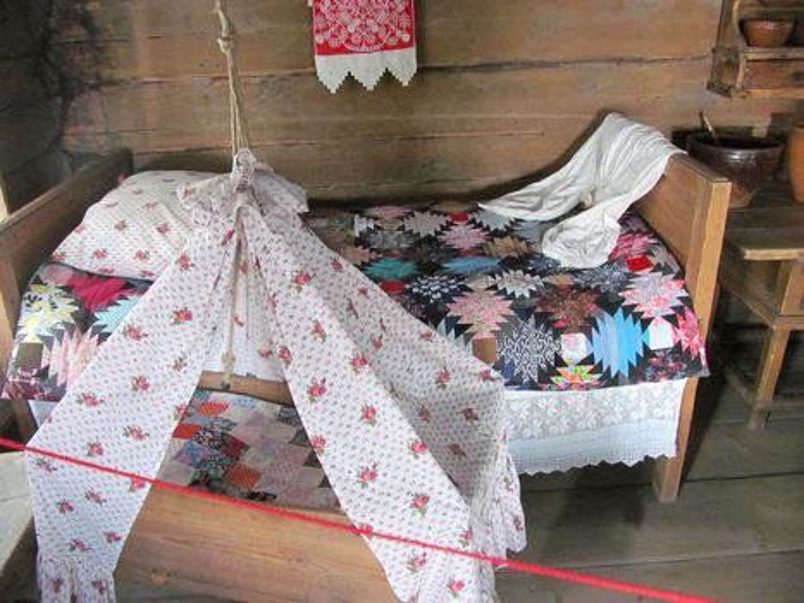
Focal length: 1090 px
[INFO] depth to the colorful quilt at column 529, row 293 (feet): 9.7
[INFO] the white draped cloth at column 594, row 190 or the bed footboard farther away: white draped cloth
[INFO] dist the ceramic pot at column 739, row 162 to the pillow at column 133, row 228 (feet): 6.0
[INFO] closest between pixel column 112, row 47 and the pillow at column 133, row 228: pillow at column 133, row 228
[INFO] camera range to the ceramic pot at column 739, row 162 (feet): 11.0
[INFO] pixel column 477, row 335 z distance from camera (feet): 9.3
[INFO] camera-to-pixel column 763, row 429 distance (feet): 11.3
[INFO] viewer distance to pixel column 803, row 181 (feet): 11.3
